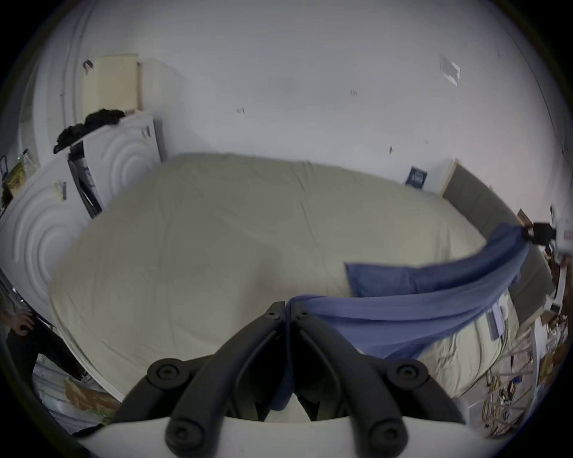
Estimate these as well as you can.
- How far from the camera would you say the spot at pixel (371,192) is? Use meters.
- about 0.807 meters
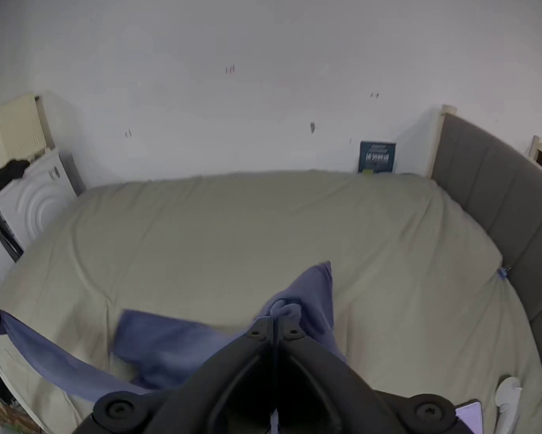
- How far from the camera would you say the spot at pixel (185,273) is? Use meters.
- about 0.554 meters
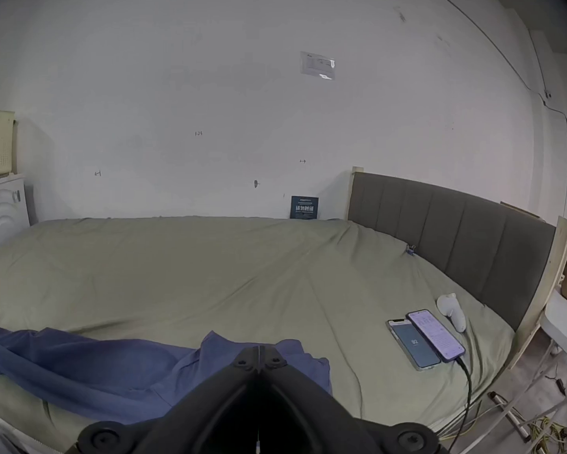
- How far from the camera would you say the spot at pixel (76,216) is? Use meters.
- about 1.024 meters
